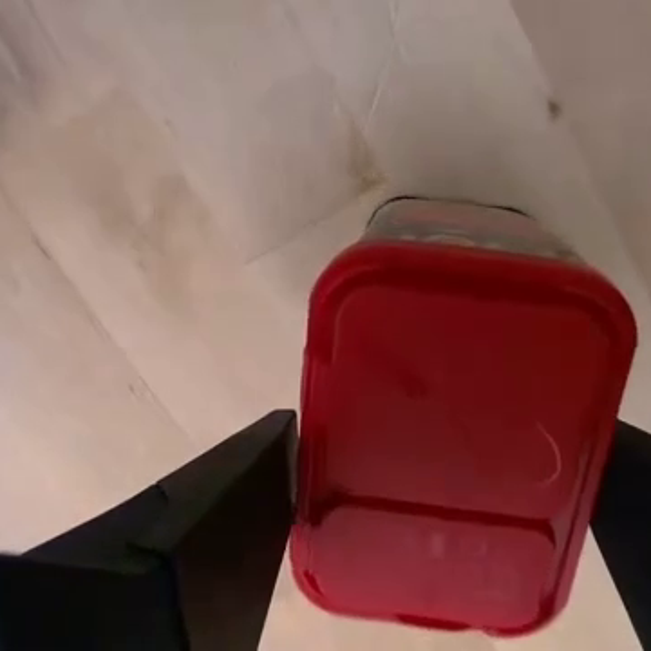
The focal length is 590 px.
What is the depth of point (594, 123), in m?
0.147
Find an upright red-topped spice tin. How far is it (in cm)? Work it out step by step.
Location: (447, 434)
Opposite edges: (301, 394), (611, 438)
Apparent size = √((611 − 301)² + (438 − 394)²) = 313 px
Actual size ≈ 4.7 cm
Depth = focal length × actual size ÷ apparent size = 590 × 4.7 ÷ 313 = 8.9 cm
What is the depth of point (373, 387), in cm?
8.7
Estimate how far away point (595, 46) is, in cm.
14.1
